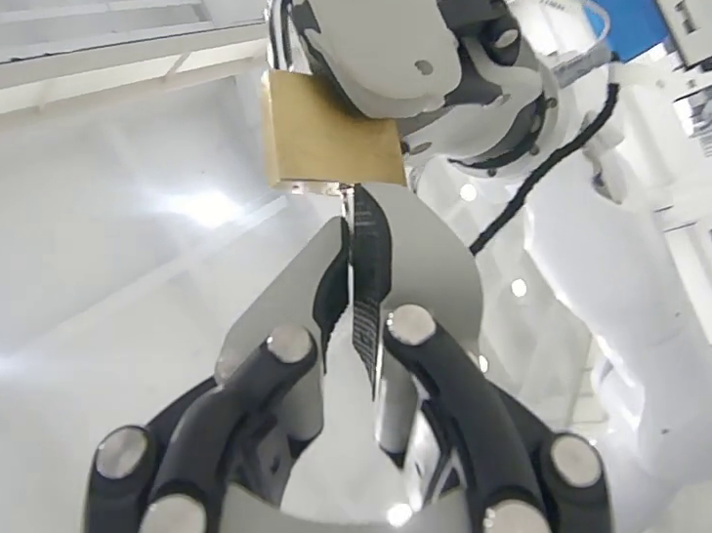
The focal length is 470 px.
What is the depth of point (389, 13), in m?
0.138
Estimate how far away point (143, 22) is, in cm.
347.3
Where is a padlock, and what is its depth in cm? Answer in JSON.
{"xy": [329, 139], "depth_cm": 12.8}
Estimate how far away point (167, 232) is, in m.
3.154
